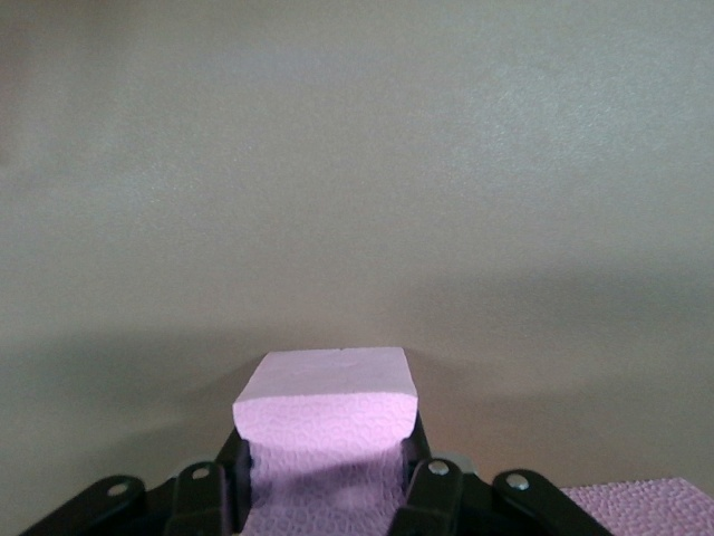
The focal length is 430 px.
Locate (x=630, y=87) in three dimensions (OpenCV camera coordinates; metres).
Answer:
(0.116, -0.078, 0.184)

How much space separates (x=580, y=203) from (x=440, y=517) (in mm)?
151

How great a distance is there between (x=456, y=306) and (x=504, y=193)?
0.176ft

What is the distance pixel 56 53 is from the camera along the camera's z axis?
0.18 meters

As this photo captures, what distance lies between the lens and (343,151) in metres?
0.19

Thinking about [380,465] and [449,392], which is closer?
[380,465]

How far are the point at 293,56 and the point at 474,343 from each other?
14.8 centimetres

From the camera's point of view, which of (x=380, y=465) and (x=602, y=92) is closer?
(x=380, y=465)

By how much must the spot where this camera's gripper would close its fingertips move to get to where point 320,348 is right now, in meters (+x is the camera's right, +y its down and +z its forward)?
(-0.007, -0.024, 0.031)

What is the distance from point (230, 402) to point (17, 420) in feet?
0.33

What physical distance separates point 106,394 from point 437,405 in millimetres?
153

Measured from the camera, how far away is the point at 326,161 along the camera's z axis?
0.615ft

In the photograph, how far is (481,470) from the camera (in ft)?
0.65

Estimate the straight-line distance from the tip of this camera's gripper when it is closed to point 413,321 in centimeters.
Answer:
5.8

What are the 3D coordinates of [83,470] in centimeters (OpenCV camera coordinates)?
(-13.1, 9.5, 20.2)

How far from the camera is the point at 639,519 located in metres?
0.18

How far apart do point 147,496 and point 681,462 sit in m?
0.22

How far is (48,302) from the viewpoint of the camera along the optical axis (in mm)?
195

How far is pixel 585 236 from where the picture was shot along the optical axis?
7.44 inches

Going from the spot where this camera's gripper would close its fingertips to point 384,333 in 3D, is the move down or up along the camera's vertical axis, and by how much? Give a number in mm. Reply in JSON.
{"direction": "up", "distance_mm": 31}

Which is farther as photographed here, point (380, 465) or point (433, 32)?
point (433, 32)

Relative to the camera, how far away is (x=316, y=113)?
0.19m

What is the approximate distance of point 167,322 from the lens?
0.20 m

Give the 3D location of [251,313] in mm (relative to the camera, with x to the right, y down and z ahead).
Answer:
(-48, 19, 194)

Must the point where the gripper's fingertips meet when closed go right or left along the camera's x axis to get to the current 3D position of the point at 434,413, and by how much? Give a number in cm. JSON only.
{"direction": "right", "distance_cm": 4.5}
